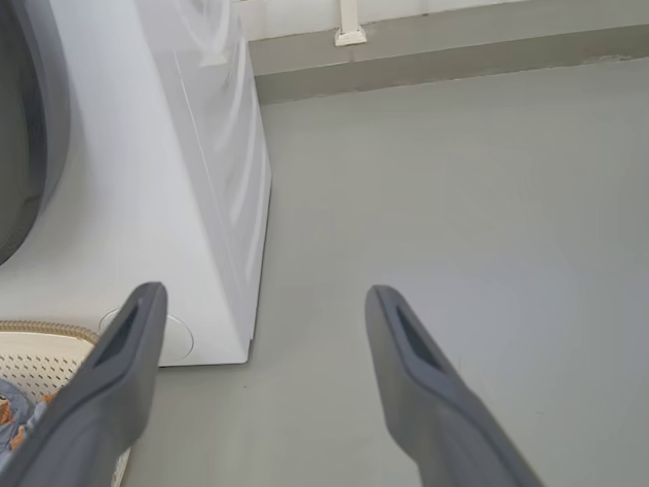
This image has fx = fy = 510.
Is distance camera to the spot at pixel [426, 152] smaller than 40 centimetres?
No.
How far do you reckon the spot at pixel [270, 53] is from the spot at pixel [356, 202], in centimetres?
Approximately 54.5 centimetres.
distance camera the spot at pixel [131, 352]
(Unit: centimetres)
Approximately 8.1 centimetres.
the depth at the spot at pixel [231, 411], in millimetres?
Approximately 568 millimetres.
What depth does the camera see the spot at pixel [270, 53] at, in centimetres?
Approximately 118.0 centimetres.
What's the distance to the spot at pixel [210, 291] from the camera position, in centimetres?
Approximately 50.8 centimetres.
